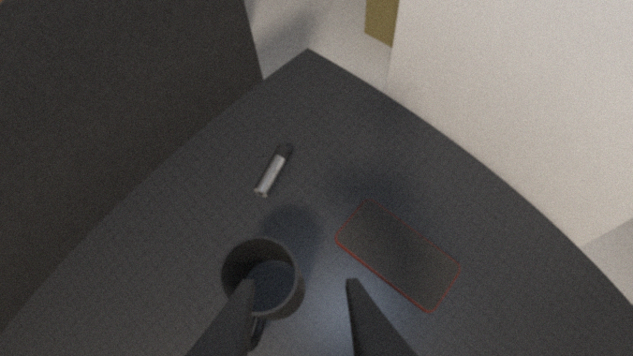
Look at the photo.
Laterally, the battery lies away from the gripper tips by 31 millimeters to the left.
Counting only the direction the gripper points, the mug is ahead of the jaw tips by 166 millimeters.
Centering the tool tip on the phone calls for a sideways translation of 115 millimeters to the right.
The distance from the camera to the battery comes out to 407 millimeters.
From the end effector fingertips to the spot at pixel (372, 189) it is 283 millimeters.
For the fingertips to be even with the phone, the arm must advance 173 millimeters.
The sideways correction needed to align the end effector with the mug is 35 millimeters to the left.
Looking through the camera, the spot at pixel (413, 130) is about 438 millimeters away.
